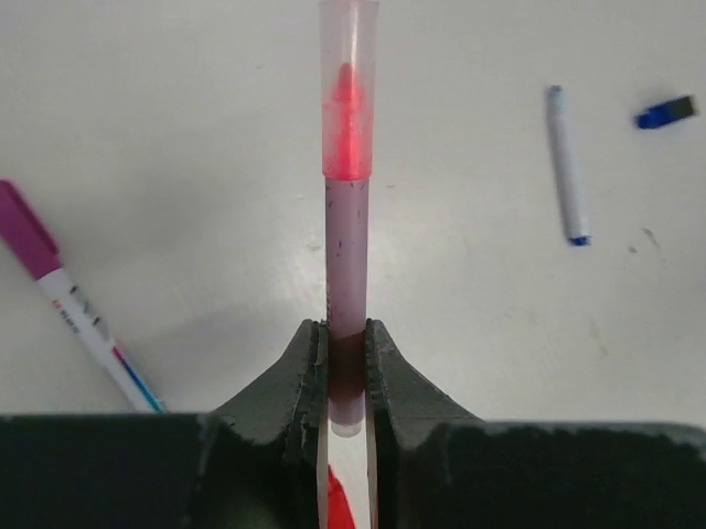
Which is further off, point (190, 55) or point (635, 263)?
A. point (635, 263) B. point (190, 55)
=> A.
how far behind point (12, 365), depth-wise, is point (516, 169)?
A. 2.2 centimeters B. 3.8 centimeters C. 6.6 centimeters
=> C.
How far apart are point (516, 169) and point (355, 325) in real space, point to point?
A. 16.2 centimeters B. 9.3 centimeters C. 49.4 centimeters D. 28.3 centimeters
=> A.
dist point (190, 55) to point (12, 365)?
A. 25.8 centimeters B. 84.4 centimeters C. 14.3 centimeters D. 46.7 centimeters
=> C.
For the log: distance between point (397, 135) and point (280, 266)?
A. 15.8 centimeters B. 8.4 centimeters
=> B.
